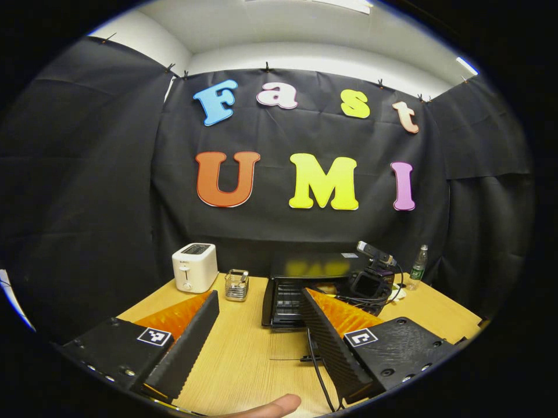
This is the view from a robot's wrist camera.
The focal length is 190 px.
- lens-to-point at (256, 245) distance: 30.8 inches
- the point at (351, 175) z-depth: 31.4 inches
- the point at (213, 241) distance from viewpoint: 30.5 inches
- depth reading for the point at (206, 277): 21.5 inches
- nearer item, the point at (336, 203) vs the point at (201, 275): The point at (201, 275)
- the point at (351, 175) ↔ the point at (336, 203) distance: 6.7 inches
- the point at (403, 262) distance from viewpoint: 31.5 inches
